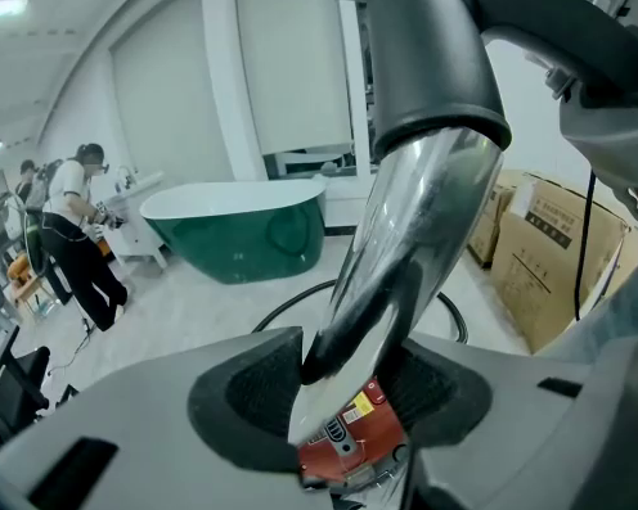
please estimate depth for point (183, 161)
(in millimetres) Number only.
1554
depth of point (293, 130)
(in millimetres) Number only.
1322
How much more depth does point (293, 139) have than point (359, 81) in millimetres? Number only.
447
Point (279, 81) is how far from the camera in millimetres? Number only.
1102
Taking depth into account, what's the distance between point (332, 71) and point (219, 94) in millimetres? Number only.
845
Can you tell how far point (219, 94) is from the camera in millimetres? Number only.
1073
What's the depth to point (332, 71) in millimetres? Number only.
1011
